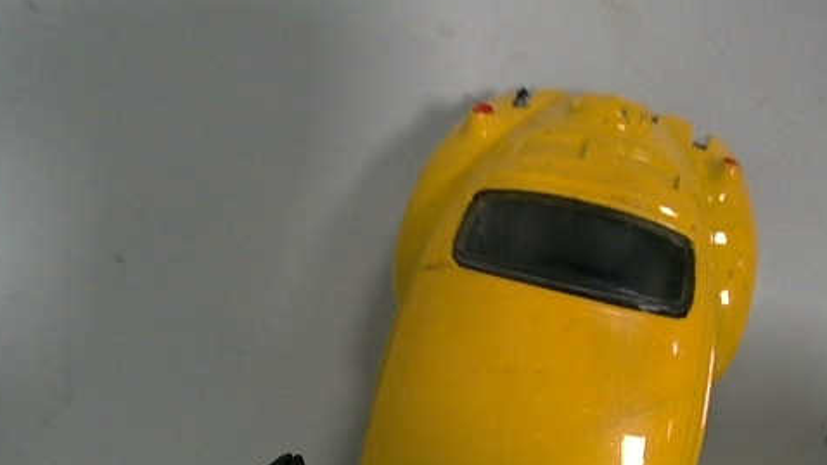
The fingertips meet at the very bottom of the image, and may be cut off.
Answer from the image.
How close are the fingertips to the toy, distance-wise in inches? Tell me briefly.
The toy sits 1.2 inches from the gripper's fingertips.
